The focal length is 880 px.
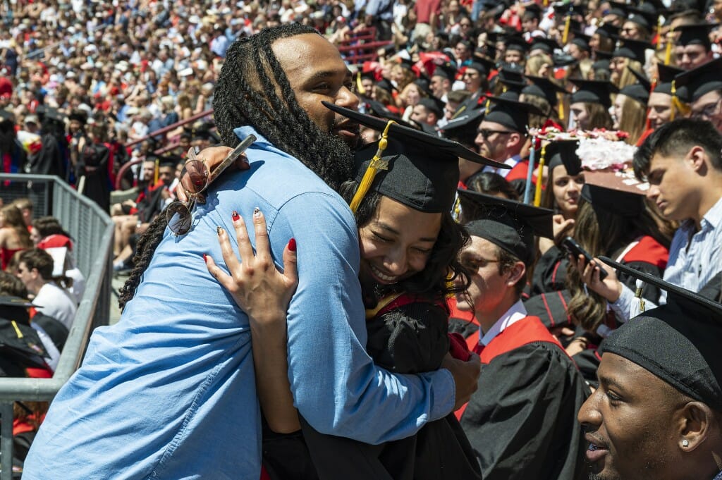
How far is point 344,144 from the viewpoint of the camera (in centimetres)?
225

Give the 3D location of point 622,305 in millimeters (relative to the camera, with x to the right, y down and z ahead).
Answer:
(1209, 303, 4062)

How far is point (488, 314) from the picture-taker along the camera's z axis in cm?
369

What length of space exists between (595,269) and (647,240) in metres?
1.06

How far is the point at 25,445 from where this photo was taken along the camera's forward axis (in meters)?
3.93

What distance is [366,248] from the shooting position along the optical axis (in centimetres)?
222

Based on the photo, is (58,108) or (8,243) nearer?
(8,243)

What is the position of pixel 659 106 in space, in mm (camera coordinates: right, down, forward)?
(2221, -991, 6547)

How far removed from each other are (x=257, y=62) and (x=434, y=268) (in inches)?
27.7

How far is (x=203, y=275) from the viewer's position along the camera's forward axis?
2029 mm

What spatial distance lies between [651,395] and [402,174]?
81 cm

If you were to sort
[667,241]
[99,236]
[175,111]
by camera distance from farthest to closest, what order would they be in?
[175,111] → [99,236] → [667,241]

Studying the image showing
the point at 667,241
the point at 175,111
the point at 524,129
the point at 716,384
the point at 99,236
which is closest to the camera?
the point at 716,384

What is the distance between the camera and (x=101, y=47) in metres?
30.6

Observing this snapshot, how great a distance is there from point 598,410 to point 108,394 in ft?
3.84

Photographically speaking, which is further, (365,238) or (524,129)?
(524,129)

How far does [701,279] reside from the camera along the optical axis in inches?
162

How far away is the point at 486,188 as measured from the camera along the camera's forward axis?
449cm

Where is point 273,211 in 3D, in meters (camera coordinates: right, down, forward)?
(-0.20, -0.07, 2.01)

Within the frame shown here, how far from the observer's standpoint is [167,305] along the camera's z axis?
201 cm

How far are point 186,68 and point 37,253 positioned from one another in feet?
56.2

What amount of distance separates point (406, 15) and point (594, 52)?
29.2 ft

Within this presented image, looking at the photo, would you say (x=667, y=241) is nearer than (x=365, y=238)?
No
